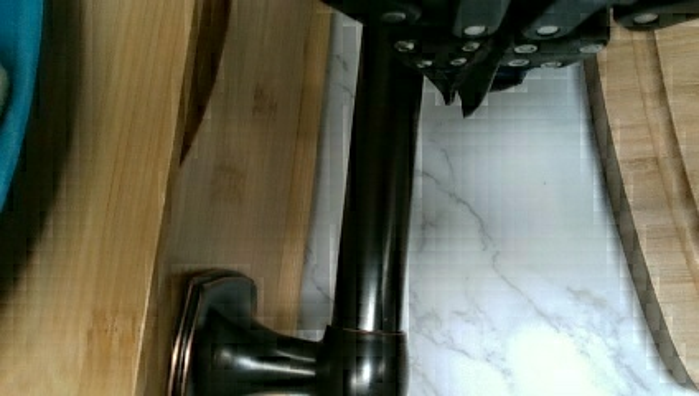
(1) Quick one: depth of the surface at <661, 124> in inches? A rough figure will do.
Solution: I'd say 9 inches.
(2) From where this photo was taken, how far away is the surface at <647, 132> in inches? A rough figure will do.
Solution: About 9 inches.
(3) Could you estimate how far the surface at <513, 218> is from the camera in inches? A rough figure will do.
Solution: Looks like 10 inches.
